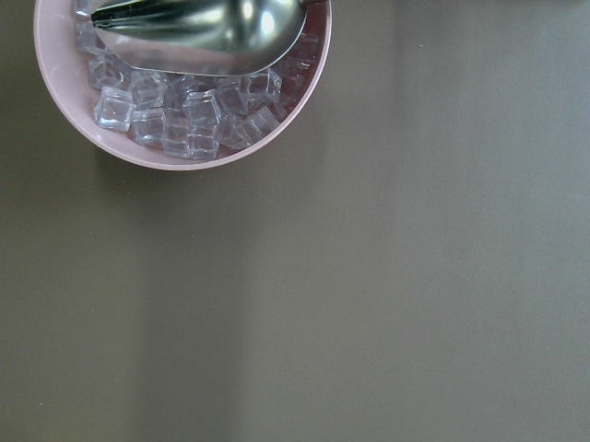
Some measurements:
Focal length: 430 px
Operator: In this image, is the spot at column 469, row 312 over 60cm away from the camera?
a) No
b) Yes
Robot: a
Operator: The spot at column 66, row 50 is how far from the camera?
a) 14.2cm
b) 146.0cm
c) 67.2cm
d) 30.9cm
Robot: d
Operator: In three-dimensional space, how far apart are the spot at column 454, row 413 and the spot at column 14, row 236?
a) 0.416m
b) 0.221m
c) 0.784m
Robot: a
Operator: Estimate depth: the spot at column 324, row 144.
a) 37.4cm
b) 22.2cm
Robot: a
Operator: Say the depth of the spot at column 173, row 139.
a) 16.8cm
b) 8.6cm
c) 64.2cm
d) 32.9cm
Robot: d
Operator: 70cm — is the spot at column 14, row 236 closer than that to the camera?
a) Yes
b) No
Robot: a
